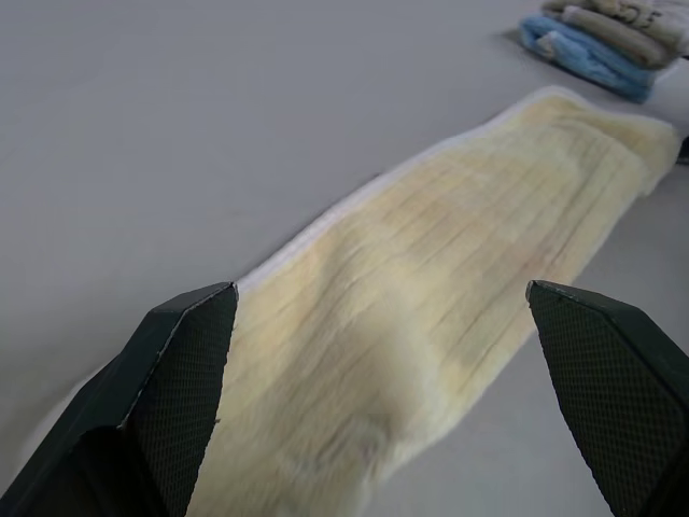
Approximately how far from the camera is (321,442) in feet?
0.472

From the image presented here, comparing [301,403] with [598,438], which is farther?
[301,403]

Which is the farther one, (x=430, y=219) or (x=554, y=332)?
(x=430, y=219)

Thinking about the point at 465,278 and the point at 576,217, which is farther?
the point at 576,217

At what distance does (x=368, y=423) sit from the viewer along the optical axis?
0.493ft

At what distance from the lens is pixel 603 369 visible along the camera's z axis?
74 millimetres

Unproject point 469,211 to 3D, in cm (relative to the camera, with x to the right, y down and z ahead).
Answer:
(7.5, -3.0, 25.4)

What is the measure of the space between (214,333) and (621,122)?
1.447 ft

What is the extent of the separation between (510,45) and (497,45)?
2.2 centimetres

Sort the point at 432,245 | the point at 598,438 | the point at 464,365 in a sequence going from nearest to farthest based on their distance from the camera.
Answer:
1. the point at 598,438
2. the point at 464,365
3. the point at 432,245

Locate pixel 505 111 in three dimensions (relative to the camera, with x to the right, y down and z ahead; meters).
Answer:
(0.141, -0.132, 0.369)

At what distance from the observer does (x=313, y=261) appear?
8.03 inches

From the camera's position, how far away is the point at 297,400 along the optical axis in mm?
152

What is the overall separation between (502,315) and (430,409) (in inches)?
2.77

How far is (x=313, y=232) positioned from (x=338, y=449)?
0.116 metres

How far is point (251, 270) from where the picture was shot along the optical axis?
20.7 centimetres

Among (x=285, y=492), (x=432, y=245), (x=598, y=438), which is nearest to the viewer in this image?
(x=598, y=438)

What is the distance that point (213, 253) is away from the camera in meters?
0.211

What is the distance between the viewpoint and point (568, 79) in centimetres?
47.6

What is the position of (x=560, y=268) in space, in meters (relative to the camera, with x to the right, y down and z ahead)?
(0.122, 0.004, 0.239)

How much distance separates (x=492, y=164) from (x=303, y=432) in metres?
0.226

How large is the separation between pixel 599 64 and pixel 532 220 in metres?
0.336

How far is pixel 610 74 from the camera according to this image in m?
0.465
